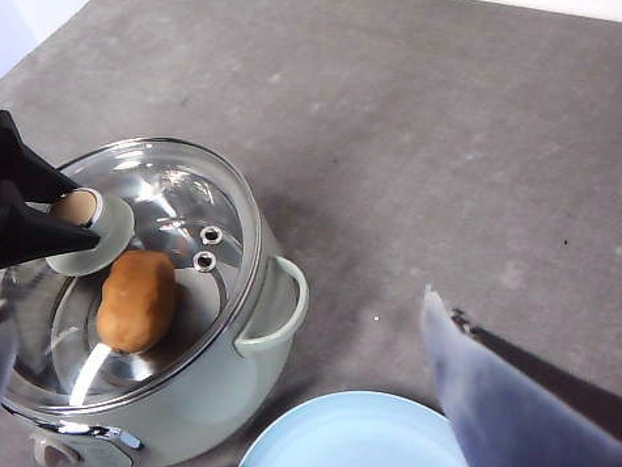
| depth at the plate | 17 inches |
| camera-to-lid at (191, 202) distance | 20 inches |
